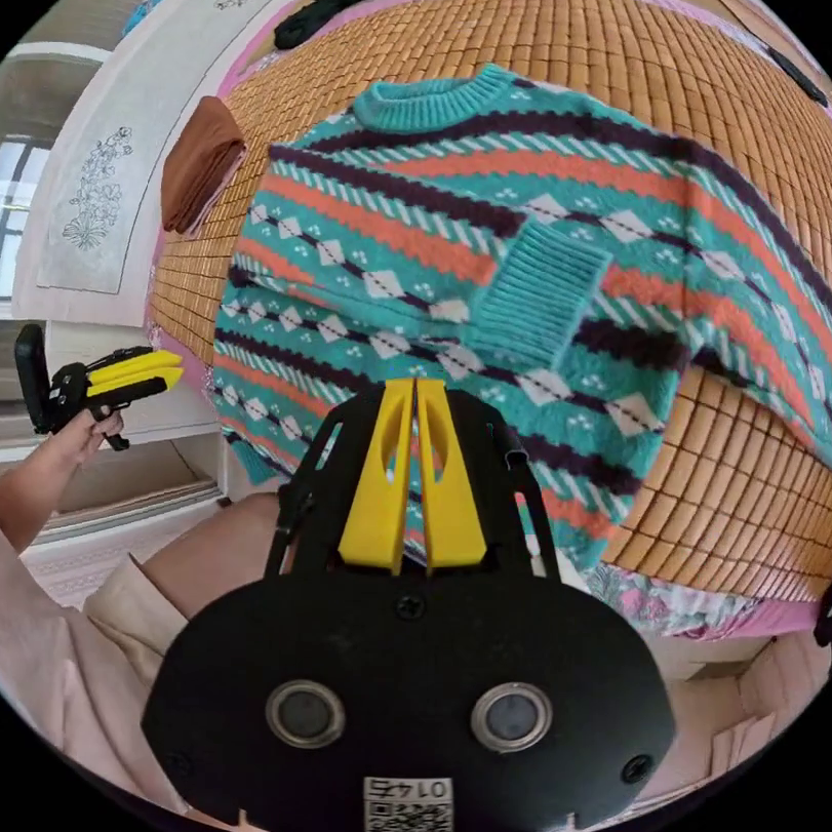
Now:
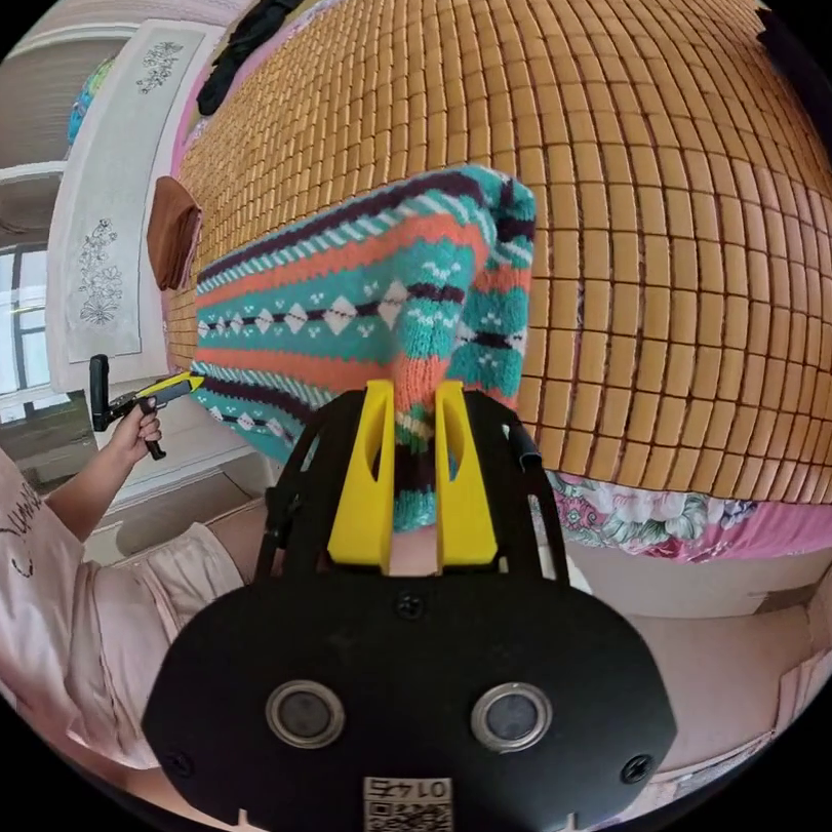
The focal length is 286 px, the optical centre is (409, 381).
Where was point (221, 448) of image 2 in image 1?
[179, 420]
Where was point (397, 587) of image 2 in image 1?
on the gripper
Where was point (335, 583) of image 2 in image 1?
on the gripper
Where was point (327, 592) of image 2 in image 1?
on the gripper
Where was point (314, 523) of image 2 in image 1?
on the gripper
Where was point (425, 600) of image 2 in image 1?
on the gripper
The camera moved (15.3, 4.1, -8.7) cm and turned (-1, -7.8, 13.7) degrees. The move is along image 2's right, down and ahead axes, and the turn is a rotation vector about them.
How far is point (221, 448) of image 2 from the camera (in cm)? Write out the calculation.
In image 1: (179, 420)
Lens distortion: too large to triangulate
Estimated depth ≈ 133.5 cm
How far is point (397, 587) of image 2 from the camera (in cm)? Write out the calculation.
In image 1: it moves with the camera, so can't triangulate
Estimated depth ≈ 4.7 cm
